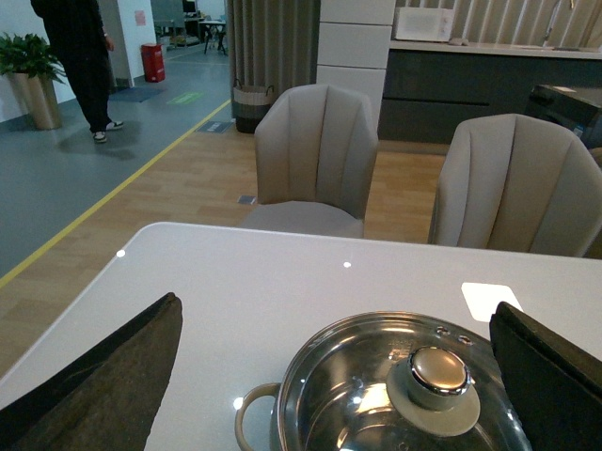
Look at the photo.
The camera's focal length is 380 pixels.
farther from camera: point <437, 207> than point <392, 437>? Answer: yes
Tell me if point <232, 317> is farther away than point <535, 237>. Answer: no
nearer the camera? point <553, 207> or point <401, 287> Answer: point <401, 287>
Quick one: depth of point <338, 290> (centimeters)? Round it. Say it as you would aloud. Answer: sixty-six centimetres
